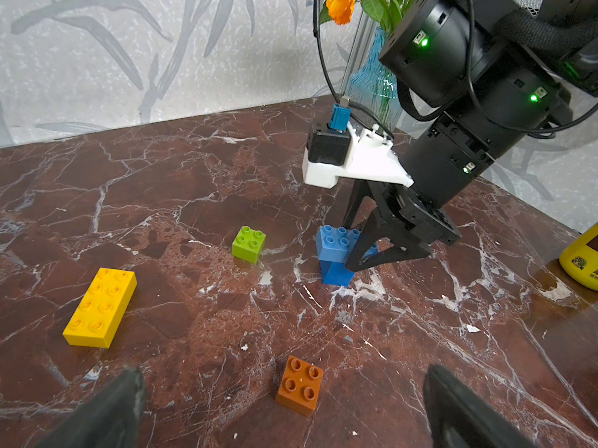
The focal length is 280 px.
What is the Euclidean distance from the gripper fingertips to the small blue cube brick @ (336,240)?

22.0 cm.

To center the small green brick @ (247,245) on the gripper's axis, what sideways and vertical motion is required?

Left 4.2 cm and down 8.3 cm.

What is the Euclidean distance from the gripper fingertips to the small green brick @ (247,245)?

23.6 cm.

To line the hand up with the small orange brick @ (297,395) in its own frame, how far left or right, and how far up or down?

Right 1.1 cm and down 13.2 cm.

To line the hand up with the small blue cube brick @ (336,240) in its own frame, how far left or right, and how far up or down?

Right 5.7 cm and down 6.7 cm.

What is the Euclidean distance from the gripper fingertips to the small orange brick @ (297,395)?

15.5 cm.

